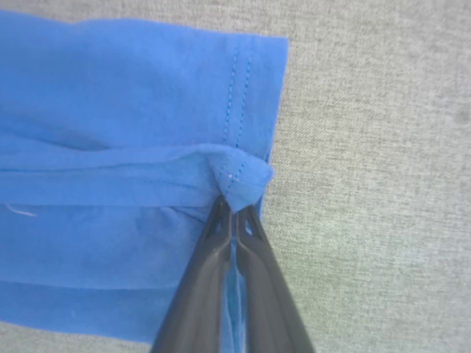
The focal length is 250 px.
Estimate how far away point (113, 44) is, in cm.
8.9
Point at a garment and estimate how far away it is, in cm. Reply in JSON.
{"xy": [86, 125], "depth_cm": 9.4}
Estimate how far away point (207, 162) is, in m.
0.092
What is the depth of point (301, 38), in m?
0.096
